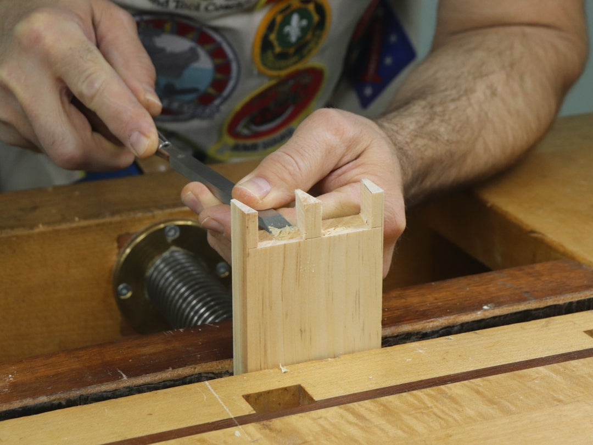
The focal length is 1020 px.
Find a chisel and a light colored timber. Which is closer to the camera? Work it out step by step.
Chisel: at (212, 181), depth: about 58.0 cm
Light colored timber: at (306, 284), depth: about 51.0 cm
Compare the depths: 51.0 < 58.0
Closer: light colored timber
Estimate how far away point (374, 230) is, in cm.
51.5
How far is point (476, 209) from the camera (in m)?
0.747
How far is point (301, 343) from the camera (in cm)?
52.1
